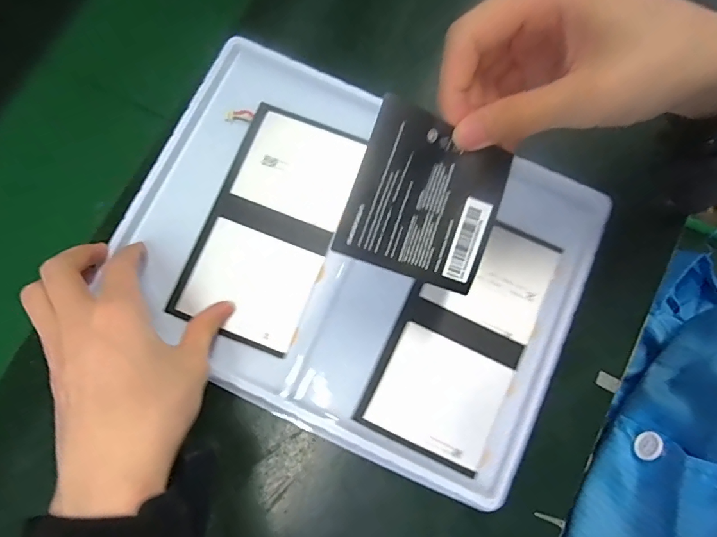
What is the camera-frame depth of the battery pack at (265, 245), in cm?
32.6
